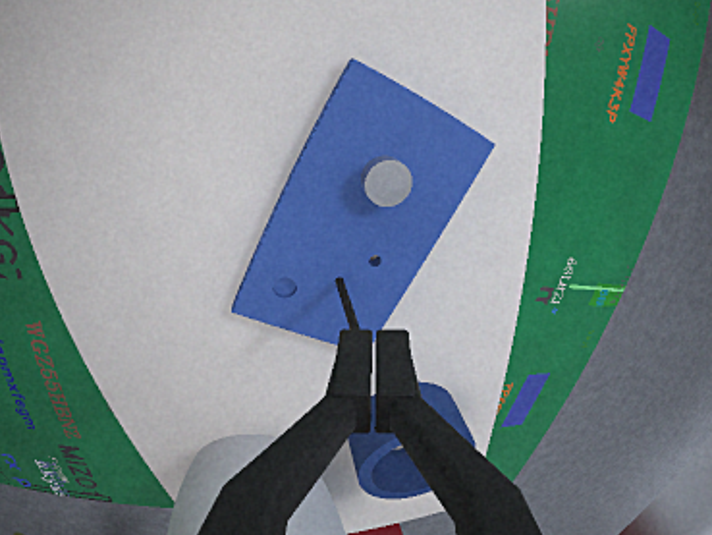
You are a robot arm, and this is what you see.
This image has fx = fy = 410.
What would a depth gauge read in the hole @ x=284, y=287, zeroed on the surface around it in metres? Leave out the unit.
0.004
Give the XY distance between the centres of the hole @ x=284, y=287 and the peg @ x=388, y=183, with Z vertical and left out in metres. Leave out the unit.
0.085
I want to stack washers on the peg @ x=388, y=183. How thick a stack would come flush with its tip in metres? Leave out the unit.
0.011
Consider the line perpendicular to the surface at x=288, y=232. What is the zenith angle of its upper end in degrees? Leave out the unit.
0
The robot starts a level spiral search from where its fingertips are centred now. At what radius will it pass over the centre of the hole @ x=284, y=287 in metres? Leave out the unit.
0.058
